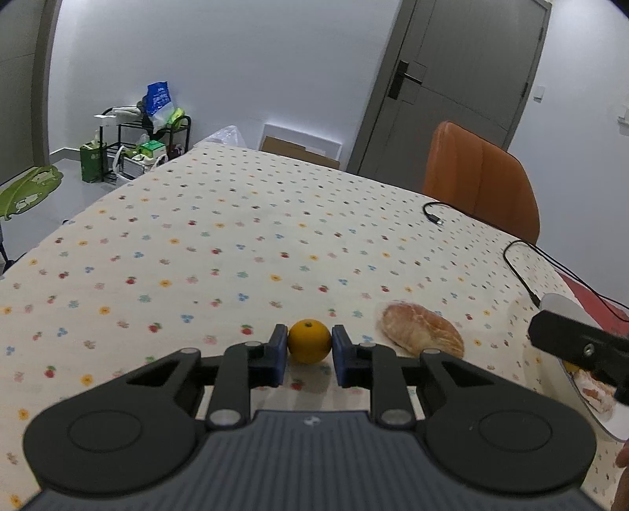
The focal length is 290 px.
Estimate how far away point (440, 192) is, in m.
0.523
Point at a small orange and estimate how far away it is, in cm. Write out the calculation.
Location: (309, 340)
Opposite edges: (309, 318), (309, 364)
Size in pixels = 364 − 318 = 46 px
Actual size ≈ 2.4 cm
Depth = focal length × actual size / size in pixels = 290 × 2.4 / 46 = 15.1 cm
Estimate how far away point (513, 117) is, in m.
1.289
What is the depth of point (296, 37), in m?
1.247
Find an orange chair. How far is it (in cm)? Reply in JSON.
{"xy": [480, 181], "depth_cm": 63.6}
